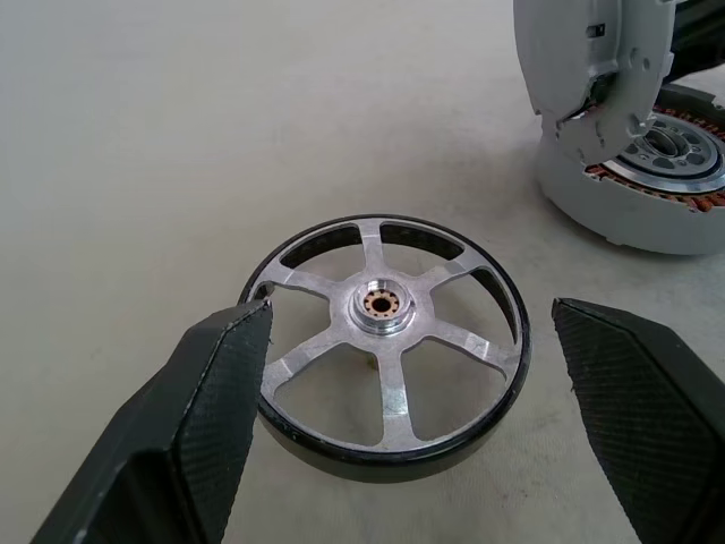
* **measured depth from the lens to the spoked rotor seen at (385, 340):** 113 mm
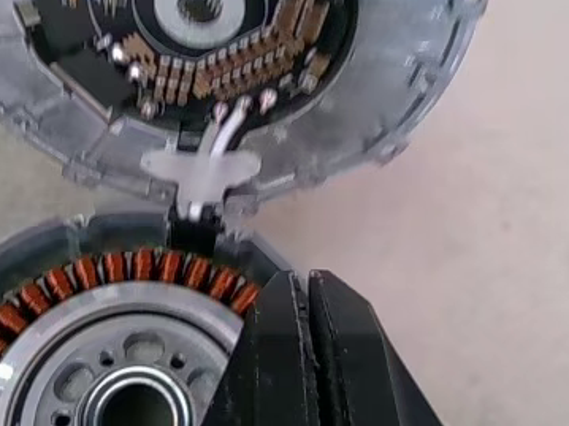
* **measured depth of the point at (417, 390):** 73 mm
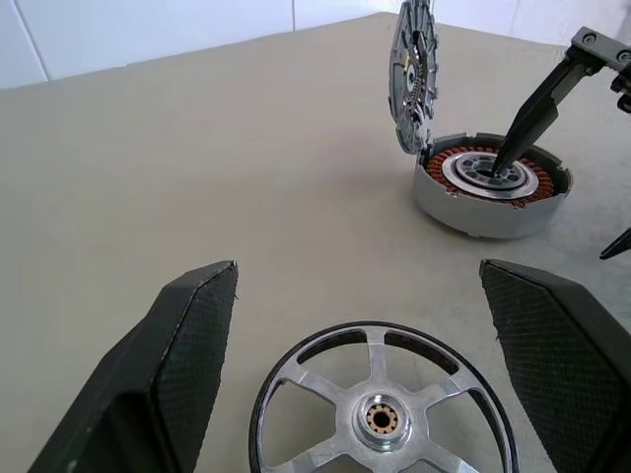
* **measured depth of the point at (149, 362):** 58 mm
